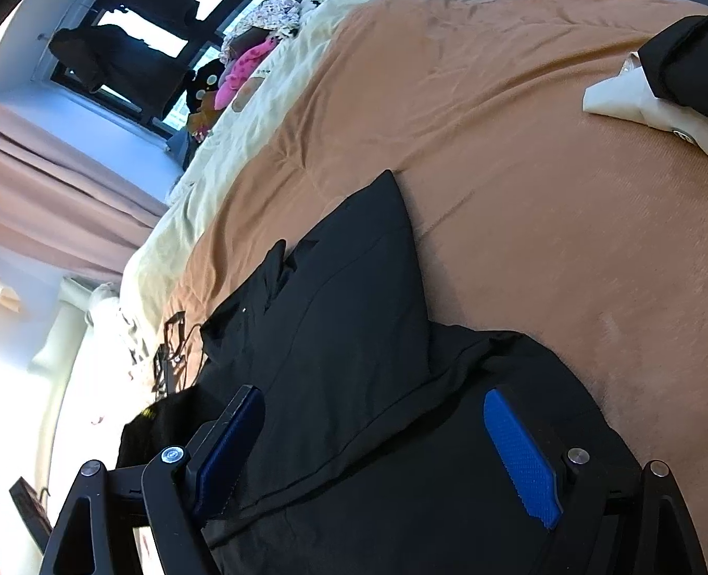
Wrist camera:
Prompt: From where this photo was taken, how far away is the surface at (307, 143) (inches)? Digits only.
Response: 22.6

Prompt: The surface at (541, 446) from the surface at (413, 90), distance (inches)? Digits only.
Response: 18.5

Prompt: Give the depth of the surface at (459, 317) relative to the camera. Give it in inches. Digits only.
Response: 8.2

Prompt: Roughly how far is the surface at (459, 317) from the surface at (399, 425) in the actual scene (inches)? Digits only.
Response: 3.3

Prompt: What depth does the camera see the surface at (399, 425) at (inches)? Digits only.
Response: 7.7

